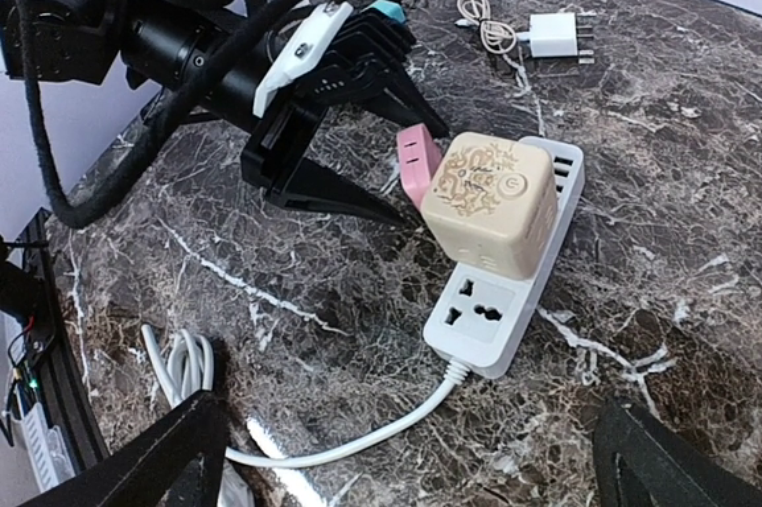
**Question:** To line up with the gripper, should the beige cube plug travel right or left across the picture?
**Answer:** Left

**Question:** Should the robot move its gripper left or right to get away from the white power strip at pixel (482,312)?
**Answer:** Left

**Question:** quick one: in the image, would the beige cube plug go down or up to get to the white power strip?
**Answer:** Down

